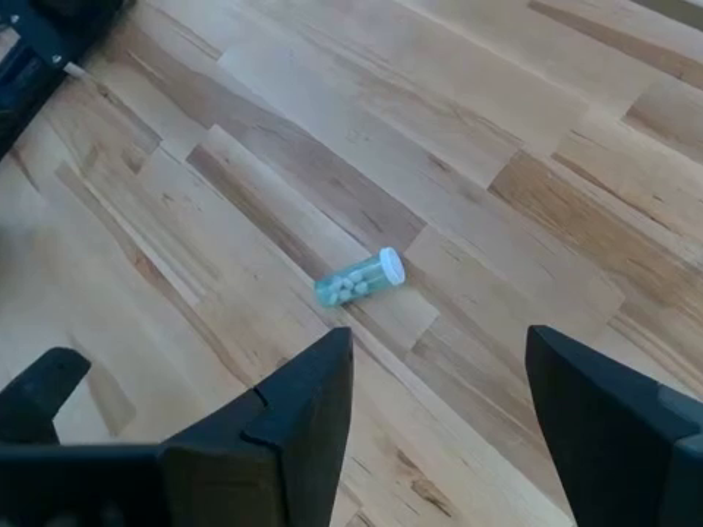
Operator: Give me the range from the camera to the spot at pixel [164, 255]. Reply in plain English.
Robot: 43.5 centimeters from the camera.
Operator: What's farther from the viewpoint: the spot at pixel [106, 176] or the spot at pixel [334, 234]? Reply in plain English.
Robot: The spot at pixel [106, 176], I'd say.
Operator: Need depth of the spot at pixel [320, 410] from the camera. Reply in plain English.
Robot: The depth is 7.6 centimeters.
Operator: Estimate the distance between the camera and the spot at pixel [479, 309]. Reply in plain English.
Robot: The spot at pixel [479, 309] sits about 31.3 centimeters away.
